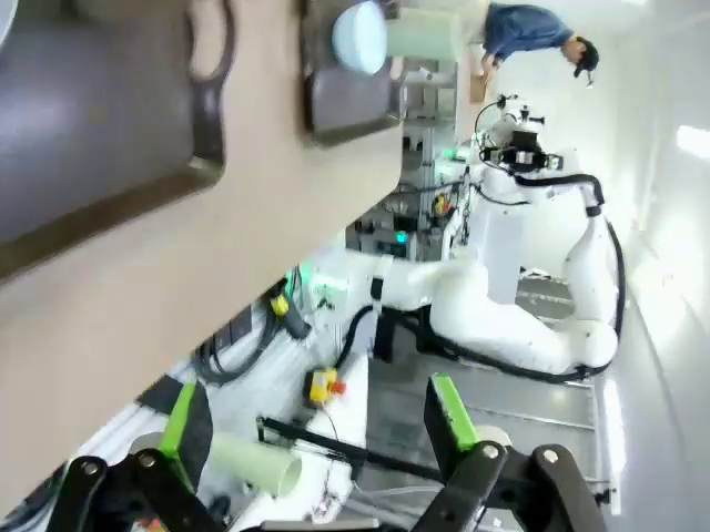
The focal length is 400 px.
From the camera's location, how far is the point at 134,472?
0.087m

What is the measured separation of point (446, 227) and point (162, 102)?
7.796 ft

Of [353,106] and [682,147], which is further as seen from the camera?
[682,147]

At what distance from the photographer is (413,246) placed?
9.284ft

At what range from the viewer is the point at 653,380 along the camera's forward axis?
2.314 meters

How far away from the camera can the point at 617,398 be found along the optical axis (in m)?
2.797

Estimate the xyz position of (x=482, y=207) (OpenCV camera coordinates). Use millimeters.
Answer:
(885, -436, 2503)

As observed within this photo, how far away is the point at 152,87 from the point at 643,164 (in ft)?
13.888

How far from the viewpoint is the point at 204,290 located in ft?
1.270

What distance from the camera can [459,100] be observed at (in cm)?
190.1

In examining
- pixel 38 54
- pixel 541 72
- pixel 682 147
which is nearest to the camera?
pixel 38 54

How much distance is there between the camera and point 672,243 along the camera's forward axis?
8.181ft

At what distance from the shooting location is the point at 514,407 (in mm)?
3576

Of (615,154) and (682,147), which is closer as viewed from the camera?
(682,147)

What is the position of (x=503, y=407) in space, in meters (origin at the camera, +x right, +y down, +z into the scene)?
(1.541, 1.305, 3.610)

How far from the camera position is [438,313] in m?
0.805

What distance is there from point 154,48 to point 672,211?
368.1cm

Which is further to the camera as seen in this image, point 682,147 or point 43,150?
point 682,147

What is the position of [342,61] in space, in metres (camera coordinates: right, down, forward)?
(-0.006, -0.315, 0.539)

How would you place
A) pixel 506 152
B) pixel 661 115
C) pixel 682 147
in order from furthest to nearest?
pixel 661 115, pixel 682 147, pixel 506 152

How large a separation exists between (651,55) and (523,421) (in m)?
3.857

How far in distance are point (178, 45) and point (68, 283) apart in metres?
0.215

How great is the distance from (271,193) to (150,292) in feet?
0.680
